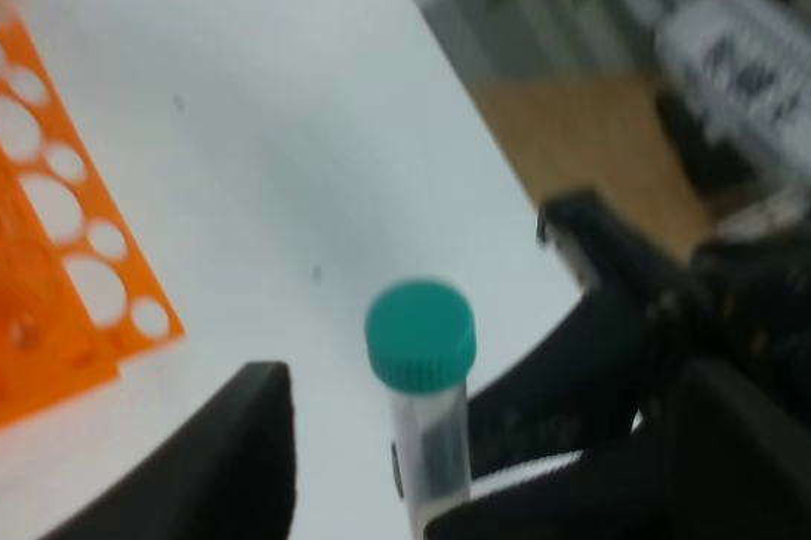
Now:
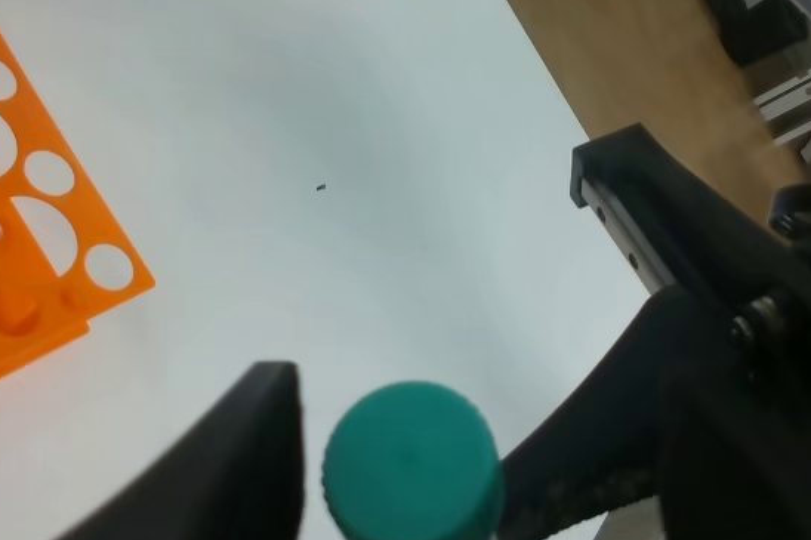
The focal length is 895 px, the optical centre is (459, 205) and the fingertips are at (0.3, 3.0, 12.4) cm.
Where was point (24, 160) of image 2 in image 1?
[89, 229]
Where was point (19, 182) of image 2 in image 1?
[85, 246]
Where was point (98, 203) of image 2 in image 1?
[144, 266]
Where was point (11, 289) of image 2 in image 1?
[72, 330]
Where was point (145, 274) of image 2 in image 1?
[178, 326]
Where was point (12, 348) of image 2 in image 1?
[72, 378]
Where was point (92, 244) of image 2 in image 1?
[138, 299]
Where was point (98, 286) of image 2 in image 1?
[141, 332]
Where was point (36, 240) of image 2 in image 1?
[83, 299]
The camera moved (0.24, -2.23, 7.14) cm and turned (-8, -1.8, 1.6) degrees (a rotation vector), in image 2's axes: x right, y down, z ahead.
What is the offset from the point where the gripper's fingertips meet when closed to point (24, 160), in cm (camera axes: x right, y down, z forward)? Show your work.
Match in image 1: (89, 229)
Lens distortion: small
Corrected for the turn = (89, 229) rotated by (8, 1.8, -1.6) degrees = (119, 114)
Shift in x = 119 - 24 = 95 px
Pixels from centre = 119 - 459 = -340 px
Depth = (focal length * move right - pixels from centre * move ahead) / shift = (895 * 0.24 - (-340) * 7.14) / 95 = (214.8 - (-2427.6)) / 95 = 2642.4 / 95 = 27.8 cm
Right of the camera ≈ -13.3 cm
Down from the camera ≈ -1.4 cm
From the fingertips = (right, down, depth) - fingertips = (-13.3, -1.4, 27.8) - (0.3, 3.0, 12.4) = (-13.6, -4.4, 15.4) cm
Would the fingertips close on that exact spot? no
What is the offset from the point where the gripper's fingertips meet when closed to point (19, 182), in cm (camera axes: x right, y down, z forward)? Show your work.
Match in image 1: (85, 246)
Lens distortion: small
Corrected for the turn = (85, 246) rotated by (8, 1.8, -1.6) degrees = (116, 131)
Shift in x = 116 - 19 = 97 px
Pixels from centre = 116 - 459 = -343 px
Depth = (focal length * move right - pixels from centre * move ahead) / shift = (895 * 0.24 - (-343) * 7.14) / 97 = (214.8 - (-2449.02)) / 97 = 2663.82 / 97 = 27.5 cm
Right of the camera ≈ -13.3 cm
Down from the camera ≈ -0.7 cm
From the fingertips = (right, down, depth) - fingertips = (-13.3, -0.7, 27.5) - (0.3, 3.0, 12.4) = (-13.6, -3.7, 15.1) cm
Would the fingertips close on that exact spot? no
